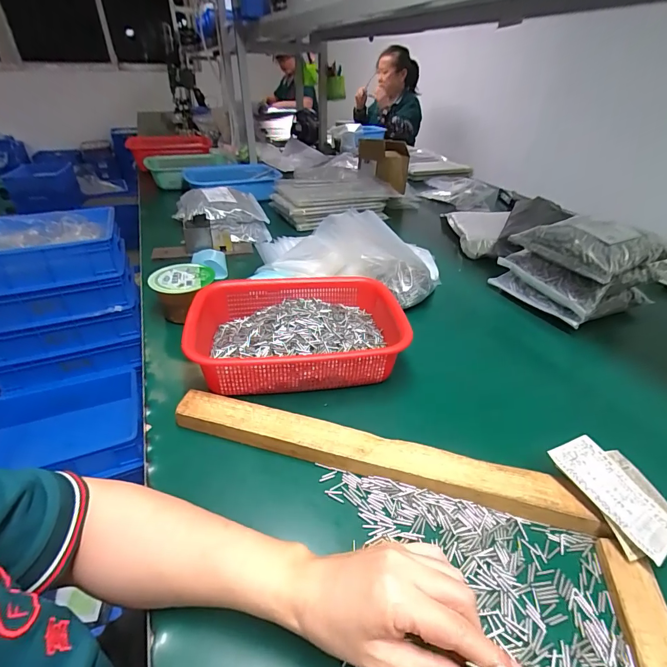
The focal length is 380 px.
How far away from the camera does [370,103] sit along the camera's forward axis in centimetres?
222.1

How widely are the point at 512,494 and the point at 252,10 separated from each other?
1432mm

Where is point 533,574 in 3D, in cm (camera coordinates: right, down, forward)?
(16.9, 20.3, 31.9)

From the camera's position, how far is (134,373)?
117.5 centimetres

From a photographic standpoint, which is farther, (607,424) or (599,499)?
(607,424)

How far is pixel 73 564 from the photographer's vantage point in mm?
270

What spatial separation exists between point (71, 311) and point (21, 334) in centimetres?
13.5

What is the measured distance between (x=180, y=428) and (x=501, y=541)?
1.150ft

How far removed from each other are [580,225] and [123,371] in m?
1.228

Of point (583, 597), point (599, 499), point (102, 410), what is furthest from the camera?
point (102, 410)

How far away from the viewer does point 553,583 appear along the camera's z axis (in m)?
0.314

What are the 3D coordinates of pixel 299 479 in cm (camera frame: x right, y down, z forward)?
(-3.4, 15.0, 38.6)

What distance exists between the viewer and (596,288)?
59.3cm

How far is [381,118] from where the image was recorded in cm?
212.3

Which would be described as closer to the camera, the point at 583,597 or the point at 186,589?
the point at 186,589

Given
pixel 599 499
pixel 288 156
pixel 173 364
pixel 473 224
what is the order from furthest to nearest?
pixel 288 156
pixel 473 224
pixel 173 364
pixel 599 499

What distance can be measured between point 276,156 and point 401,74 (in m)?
0.920

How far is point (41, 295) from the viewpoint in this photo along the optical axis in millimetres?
981

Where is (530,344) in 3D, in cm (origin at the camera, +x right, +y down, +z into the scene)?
(32.4, 1.8, 61.9)

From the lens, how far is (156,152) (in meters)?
1.391

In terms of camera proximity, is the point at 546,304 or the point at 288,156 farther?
the point at 288,156

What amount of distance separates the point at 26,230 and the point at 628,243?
1.406m

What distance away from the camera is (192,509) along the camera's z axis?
31.2 cm
